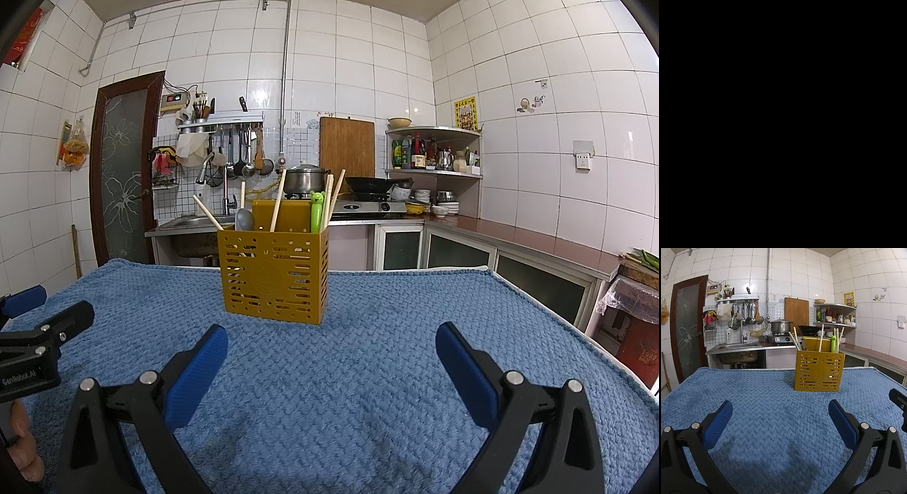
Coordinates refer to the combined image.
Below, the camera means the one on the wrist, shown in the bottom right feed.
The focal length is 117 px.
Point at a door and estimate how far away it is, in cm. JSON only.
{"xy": [688, 327], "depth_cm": 126.4}
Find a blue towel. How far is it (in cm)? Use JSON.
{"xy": [761, 399], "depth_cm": 31.9}
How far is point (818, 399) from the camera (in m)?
0.320
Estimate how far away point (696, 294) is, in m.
1.137
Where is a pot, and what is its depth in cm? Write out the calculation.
Location: (780, 326)
Opposite edges: (770, 327), (790, 325)
Size in the image = √((790 − 770)² + (327 − 325)²) = 20 px
Actual size ≈ 24.2 cm
Distance from the camera = focal length × actual size ÷ size in the image = 117 × 24.2 ÷ 20 = 141.6 cm
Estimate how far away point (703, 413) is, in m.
0.240
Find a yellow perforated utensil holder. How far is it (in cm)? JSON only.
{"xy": [818, 371], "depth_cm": 34.2}
